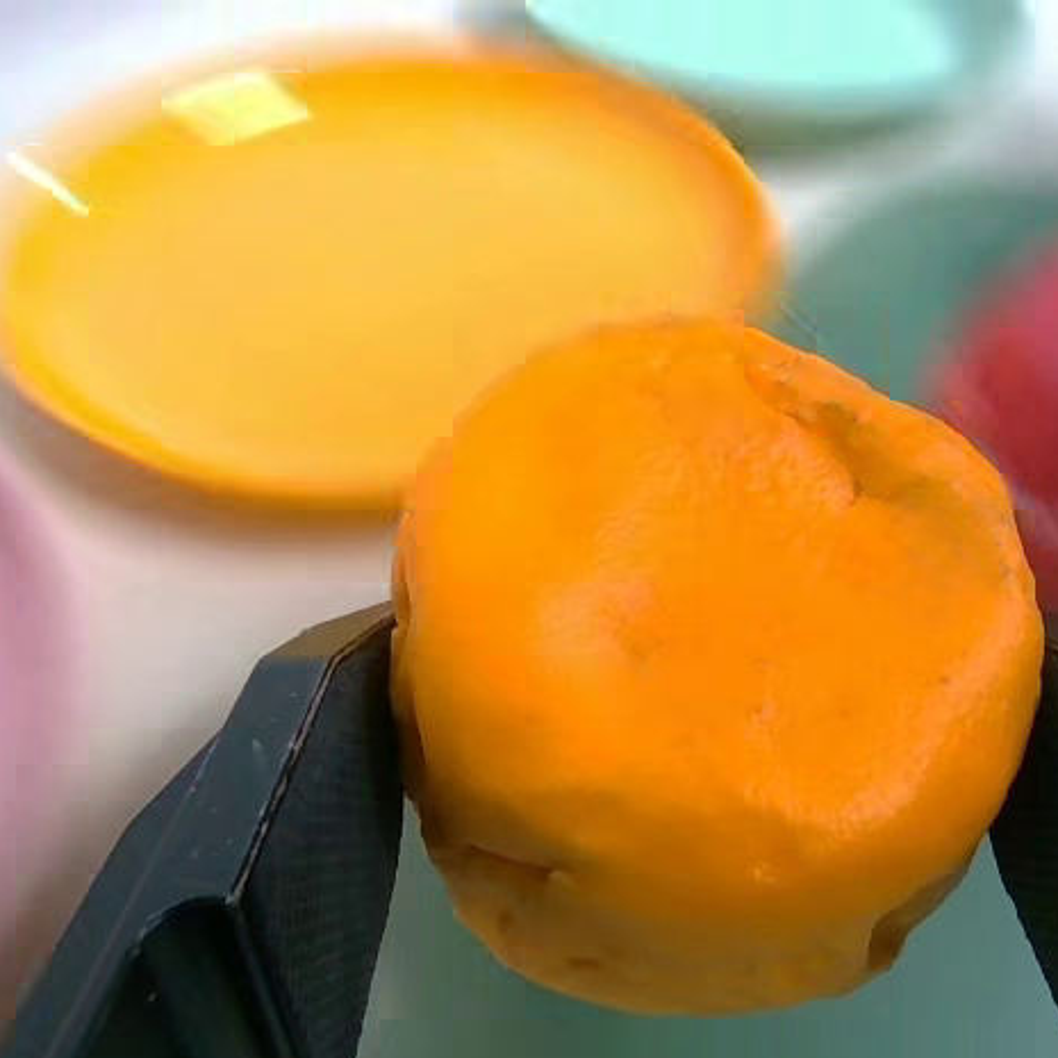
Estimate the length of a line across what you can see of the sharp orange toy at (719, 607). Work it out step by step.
Real size ≈ 6.7 cm
Edge pixels: (704, 1016), (730, 322)
Size in the image = sqrt((730 - 704)^2 + (1016 - 322)^2) = 694 px
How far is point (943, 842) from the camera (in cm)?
7.1
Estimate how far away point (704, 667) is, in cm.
7.3
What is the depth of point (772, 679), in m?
0.072
